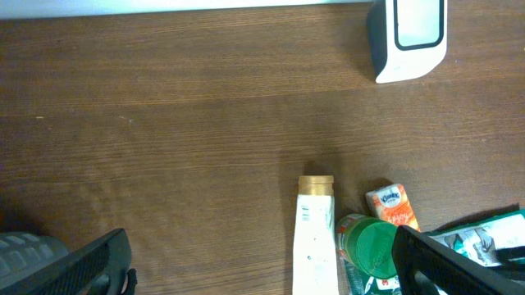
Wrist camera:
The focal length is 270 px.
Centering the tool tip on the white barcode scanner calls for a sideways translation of 192 mm to the right.
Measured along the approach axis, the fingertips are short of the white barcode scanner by 326 mm.
